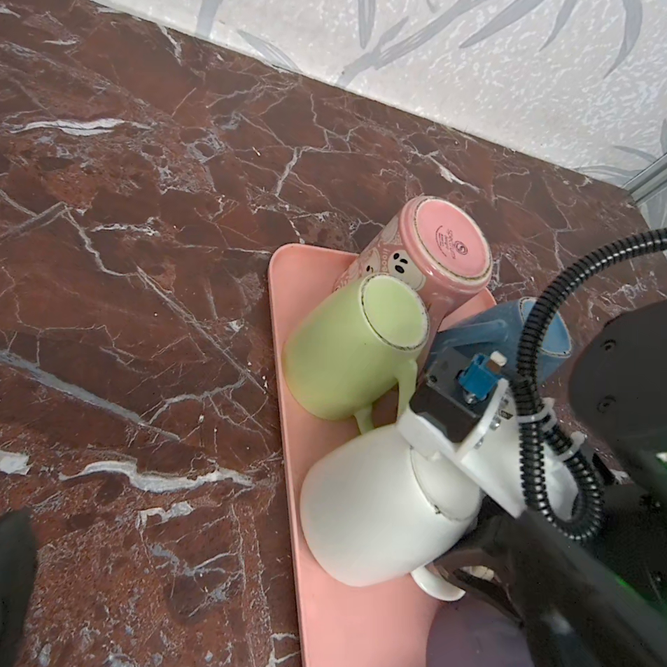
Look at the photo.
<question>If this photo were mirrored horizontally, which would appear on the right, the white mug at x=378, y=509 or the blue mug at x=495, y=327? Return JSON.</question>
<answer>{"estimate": "the white mug"}</answer>
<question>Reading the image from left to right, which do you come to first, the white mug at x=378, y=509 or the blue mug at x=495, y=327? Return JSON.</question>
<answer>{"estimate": "the white mug"}</answer>
